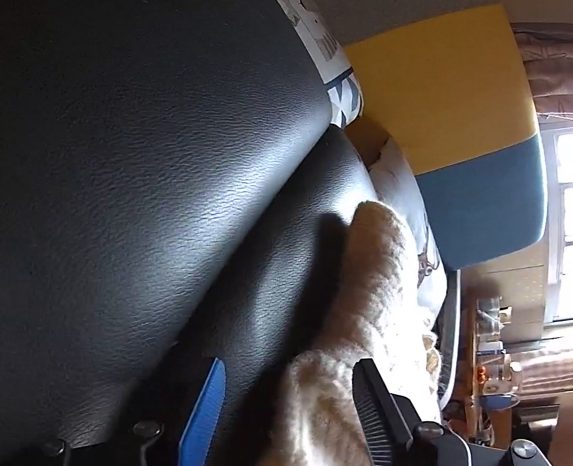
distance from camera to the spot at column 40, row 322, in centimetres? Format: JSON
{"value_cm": 8.5}
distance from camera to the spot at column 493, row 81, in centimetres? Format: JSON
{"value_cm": 64.0}
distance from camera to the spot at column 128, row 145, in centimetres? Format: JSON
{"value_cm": 12.8}
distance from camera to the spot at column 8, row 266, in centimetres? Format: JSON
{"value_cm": 8.0}
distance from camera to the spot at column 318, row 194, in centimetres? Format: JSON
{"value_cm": 25.3}
